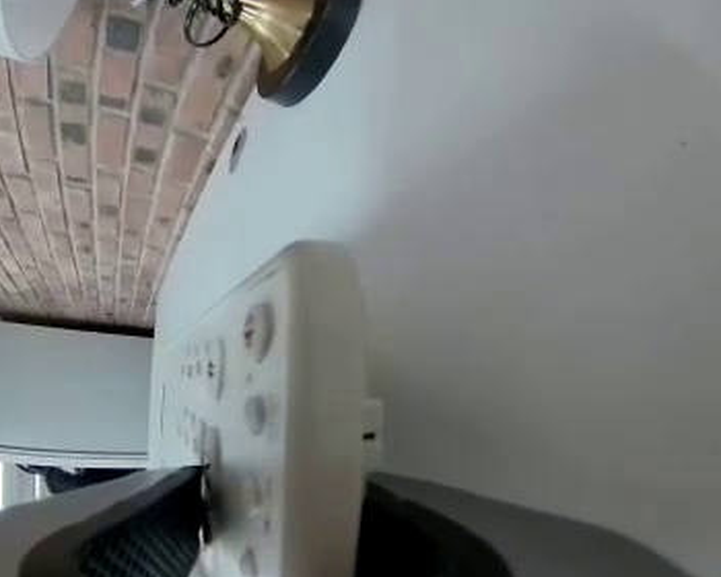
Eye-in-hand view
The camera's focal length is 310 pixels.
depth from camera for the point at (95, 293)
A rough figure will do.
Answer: From where the picture was taken, the point at (95, 293) is about 0.77 m away.
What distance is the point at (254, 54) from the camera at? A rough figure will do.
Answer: From where the picture was taken, the point at (254, 54) is about 0.31 m away.
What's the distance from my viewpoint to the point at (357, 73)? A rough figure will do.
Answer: The estimated depth of the point at (357, 73) from the camera is 0.18 m.
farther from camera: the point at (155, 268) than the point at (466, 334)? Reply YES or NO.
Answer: YES
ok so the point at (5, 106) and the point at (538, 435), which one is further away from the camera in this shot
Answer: Between the point at (5, 106) and the point at (538, 435), the more distant from the lens is the point at (5, 106).
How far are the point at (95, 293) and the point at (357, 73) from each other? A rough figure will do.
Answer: The estimated distance from the point at (357, 73) to the point at (95, 293) is 1.04 m.
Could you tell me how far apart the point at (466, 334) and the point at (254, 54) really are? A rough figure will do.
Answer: The distance of the point at (466, 334) from the point at (254, 54) is about 0.38 m.
